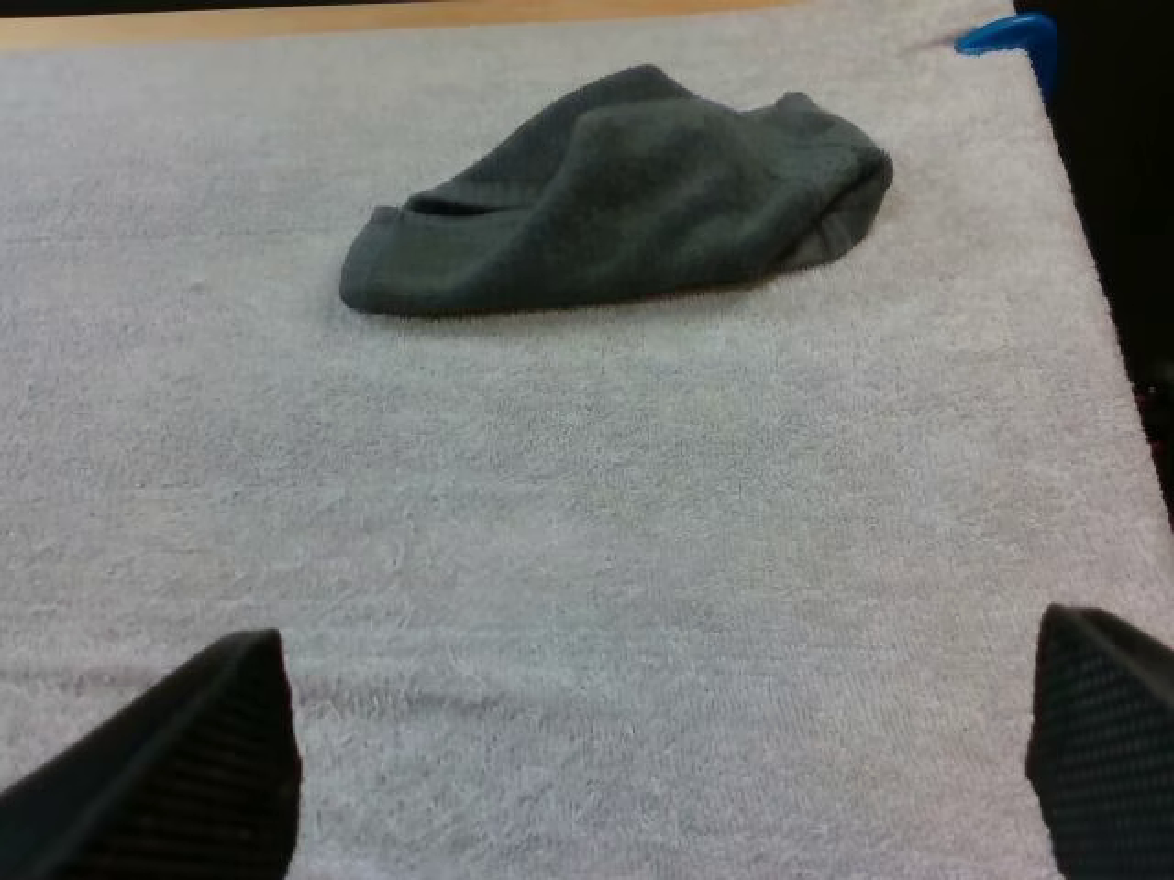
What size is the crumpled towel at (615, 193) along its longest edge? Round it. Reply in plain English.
Roughly 10 in at its longest.
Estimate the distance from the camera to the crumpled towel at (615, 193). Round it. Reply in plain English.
Approximately 20 in.
